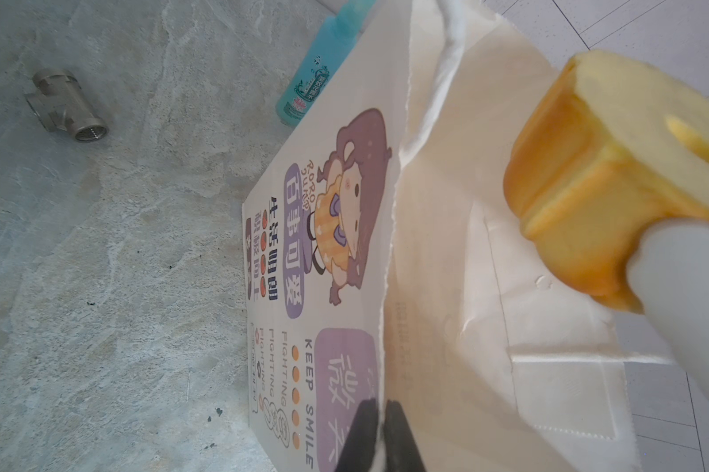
> Distance between end-effector fingertips and the metal pipe fitting @ (64, 111)?
Approximately 32.4 centimeters.
> Give the straight-line distance between the teal bottle @ (324, 62) and the tool tip.
Distance is 28.8 centimeters.
